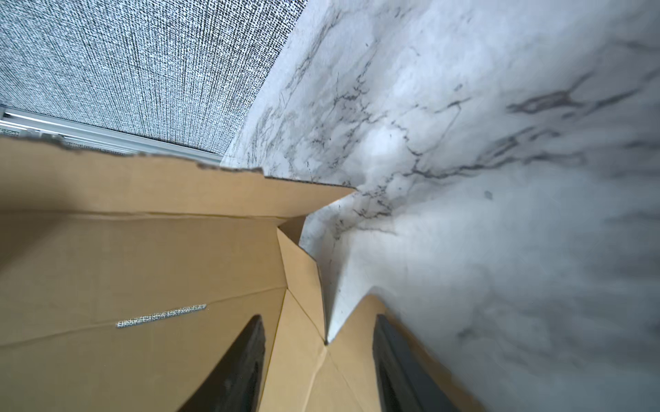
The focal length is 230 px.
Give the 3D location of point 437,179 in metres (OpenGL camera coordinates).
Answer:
(0.045, 0.007, -0.089)

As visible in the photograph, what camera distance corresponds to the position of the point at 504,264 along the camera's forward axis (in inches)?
2.67

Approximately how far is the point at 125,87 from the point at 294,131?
1.427ft

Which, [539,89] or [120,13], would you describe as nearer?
[539,89]

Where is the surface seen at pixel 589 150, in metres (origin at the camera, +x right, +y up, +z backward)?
(0.065, 0.011, -0.056)

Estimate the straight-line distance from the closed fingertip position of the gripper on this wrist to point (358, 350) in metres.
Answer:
0.033

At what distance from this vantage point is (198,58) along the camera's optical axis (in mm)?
369

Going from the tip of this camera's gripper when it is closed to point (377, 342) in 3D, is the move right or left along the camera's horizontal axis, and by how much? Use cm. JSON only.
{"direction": "right", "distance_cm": 2.4}

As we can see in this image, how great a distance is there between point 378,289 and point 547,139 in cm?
7.9

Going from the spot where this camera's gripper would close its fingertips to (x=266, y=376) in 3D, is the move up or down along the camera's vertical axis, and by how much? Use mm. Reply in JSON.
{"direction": "down", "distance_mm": 57}

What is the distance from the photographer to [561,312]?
0.057 metres

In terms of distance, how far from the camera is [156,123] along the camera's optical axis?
0.553 metres

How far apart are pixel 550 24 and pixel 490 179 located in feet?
0.141

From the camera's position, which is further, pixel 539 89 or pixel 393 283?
pixel 393 283

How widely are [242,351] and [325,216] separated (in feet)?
0.302

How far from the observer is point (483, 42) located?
0.081 metres

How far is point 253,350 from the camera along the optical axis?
0.079m

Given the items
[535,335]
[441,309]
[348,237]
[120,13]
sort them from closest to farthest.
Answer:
[535,335] → [441,309] → [348,237] → [120,13]

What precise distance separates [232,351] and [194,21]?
0.385 m

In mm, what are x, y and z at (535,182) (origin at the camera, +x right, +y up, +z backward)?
(60, 4, -64)

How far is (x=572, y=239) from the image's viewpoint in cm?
5.7

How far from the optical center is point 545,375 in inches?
2.28

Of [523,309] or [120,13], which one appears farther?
[120,13]

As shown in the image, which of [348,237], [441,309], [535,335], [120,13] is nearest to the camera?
[535,335]

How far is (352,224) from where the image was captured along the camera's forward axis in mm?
129

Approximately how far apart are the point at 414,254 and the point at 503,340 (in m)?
0.036

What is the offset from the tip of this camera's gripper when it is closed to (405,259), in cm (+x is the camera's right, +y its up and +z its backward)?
(3.7, 2.6, -0.3)
